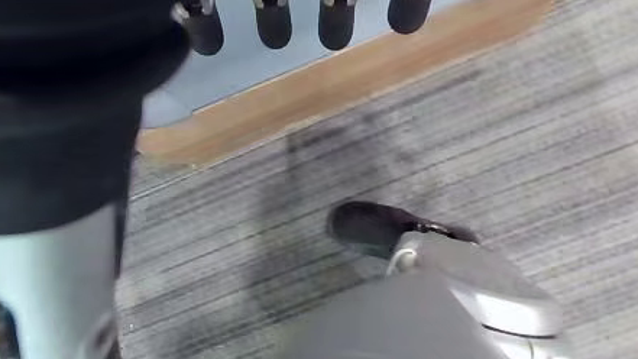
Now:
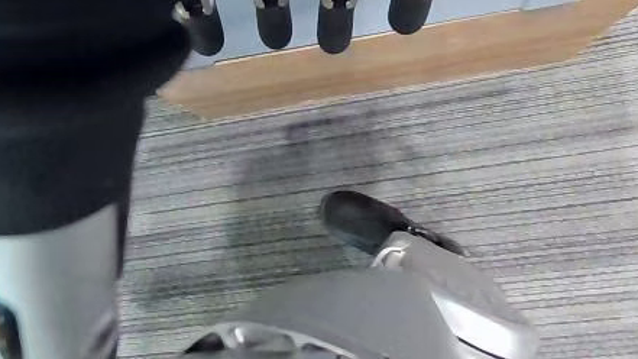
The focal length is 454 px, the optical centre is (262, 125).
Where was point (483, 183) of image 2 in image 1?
[479, 165]
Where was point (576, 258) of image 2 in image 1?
[585, 216]
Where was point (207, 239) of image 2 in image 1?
[224, 284]
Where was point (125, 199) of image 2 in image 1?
on the gripper
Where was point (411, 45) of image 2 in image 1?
[380, 50]
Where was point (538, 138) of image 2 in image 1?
[520, 110]
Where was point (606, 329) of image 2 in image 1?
[631, 279]
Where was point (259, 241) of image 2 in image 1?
[278, 273]
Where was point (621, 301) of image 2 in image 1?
[637, 249]
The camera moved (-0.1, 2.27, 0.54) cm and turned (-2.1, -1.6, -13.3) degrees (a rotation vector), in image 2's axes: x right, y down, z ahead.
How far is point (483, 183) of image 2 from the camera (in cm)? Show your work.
In image 1: (479, 165)
Lens distortion: small
Without the rotation = (479, 165) rotated by (2.1, 1.6, 13.3) degrees = (480, 200)
Parallax in y = 200 - 183 = 17 px
Pixels from centre = 200 - 125 = 75 px
Depth = (focal length * move down - pixels from centre * move ahead) / parallax = (454 * 2.27 - 75 * 0.54) / 17 = (1030.58 - 40.5) / 17 = 990.08 / 17 = 58.2 cm
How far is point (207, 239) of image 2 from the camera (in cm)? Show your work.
In image 1: (224, 284)
Lens distortion: small
Without the rotation = (224, 284) rotated by (2.1, 1.6, 13.3) degrees = (204, 254)
Parallax in y = 254 - 239 = 15 px
Pixels from centre = 254 - 125 = 129 px
Depth = (focal length * move down - pixels from centre * move ahead) / parallax = (454 * 2.27 - 129 * 0.54) / 15 = (1030.58 - 69.66) / 15 = 960.92 / 15 = 64.1 cm
